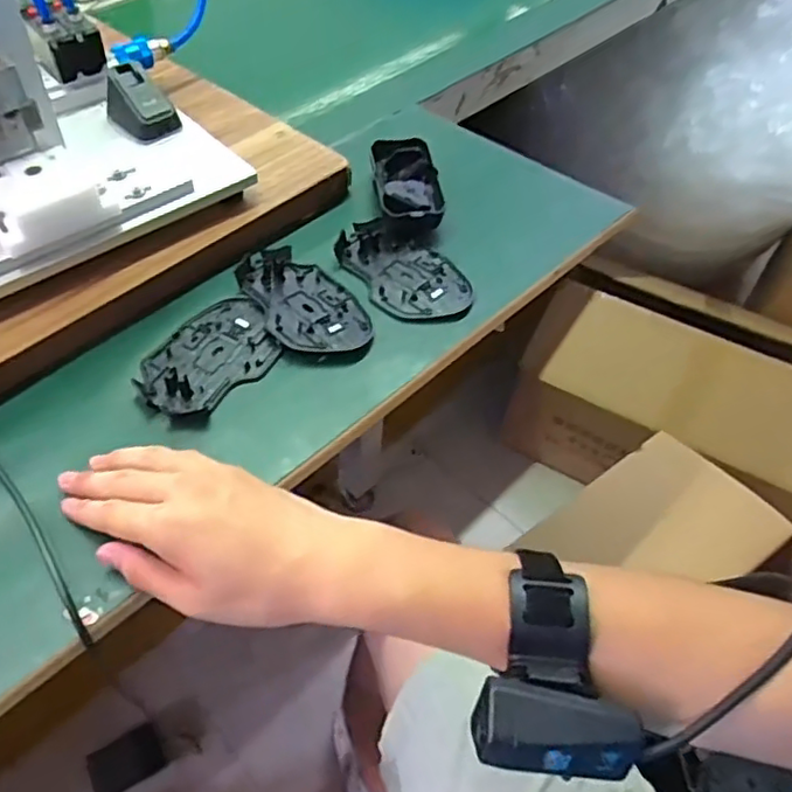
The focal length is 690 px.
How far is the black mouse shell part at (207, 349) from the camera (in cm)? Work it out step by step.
Endpoints: (140, 397), (264, 313)
Real span ≈ 10.4 cm
Span in pixels = √((264 − 140)² + (397 − 313)²) = 150 px
Depth = focal length × real span / span in pixels = 690 × 10.4 / 150 = 47.8 cm
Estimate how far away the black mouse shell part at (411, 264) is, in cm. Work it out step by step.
Endpoints: (338, 238), (466, 312)
Real span ≈ 11.5 cm
Span in pixels = √((466 − 338)² + (312 − 238)²) = 148 px
Depth = focal length × real span / span in pixels = 690 × 11.5 / 148 = 53.6 cm
